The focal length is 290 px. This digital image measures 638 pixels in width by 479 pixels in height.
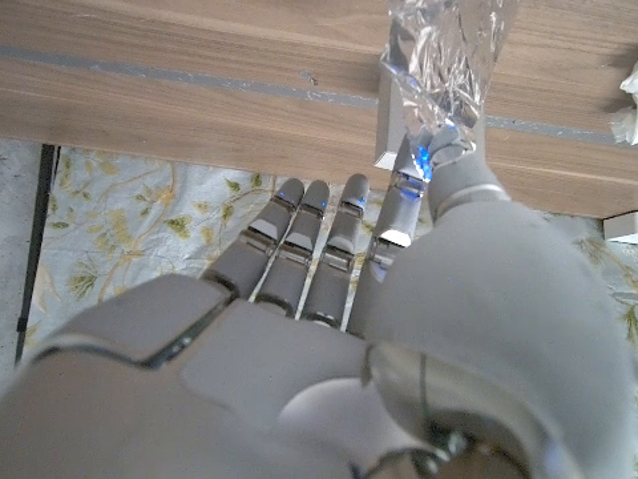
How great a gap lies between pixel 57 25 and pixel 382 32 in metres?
0.33

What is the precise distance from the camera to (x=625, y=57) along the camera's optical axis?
0.838 ft

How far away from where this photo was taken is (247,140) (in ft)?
1.65

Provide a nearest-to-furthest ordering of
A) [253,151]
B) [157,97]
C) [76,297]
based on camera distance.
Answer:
1. [157,97]
2. [253,151]
3. [76,297]

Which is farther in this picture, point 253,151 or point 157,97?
point 253,151

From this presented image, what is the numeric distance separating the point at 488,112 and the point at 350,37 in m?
0.19

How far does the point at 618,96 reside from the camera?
29.8 cm

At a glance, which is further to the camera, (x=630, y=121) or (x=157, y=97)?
(x=157, y=97)

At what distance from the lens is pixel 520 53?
0.27 meters

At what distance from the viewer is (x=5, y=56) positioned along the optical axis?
1.280 feet

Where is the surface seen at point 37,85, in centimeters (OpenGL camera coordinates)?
(-37.9, 19.2, -44.1)

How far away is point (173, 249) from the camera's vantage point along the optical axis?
608 millimetres

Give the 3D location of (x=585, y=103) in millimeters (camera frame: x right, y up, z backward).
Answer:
(299, 141, -312)

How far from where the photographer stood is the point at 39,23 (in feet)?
1.09

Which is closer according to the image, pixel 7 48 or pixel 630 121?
pixel 630 121

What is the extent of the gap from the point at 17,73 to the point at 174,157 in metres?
0.22

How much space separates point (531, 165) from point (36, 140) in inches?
35.23

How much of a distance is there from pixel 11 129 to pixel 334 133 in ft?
1.95

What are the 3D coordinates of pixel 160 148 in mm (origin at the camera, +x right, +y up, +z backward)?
(-291, 155, -578)

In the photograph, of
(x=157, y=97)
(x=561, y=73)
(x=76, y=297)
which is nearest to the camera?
(x=561, y=73)

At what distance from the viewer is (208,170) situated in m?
0.63

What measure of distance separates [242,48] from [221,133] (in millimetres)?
192

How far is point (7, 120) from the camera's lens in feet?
1.81
